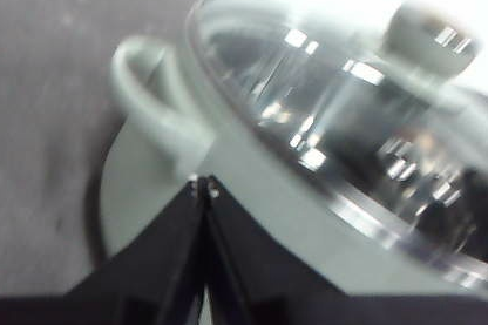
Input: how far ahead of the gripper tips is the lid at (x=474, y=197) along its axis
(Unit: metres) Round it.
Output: Approx. 0.18m.
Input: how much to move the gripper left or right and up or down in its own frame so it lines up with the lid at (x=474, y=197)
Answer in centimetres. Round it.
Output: You'd move 17cm right and 12cm down.
